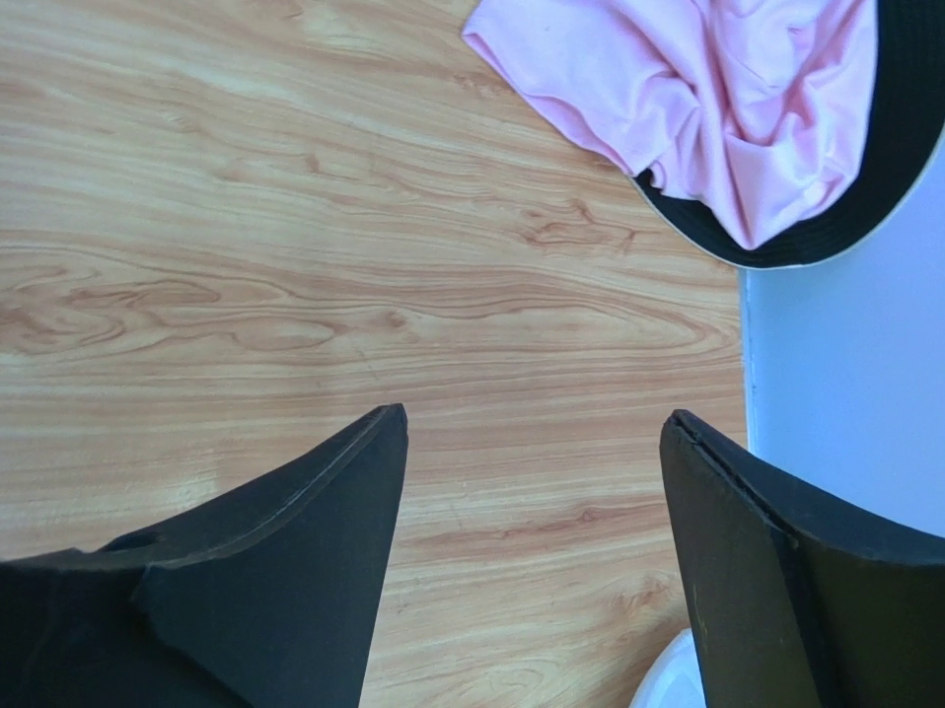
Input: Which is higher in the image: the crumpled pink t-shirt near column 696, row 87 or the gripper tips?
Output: the crumpled pink t-shirt near column 696, row 87
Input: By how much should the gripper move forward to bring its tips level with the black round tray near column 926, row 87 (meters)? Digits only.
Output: 0.318
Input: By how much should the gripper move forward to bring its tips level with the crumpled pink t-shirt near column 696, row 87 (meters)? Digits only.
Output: 0.279
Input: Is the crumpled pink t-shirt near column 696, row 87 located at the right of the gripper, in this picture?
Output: yes
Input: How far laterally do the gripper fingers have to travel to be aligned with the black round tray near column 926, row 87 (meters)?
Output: right 0.259
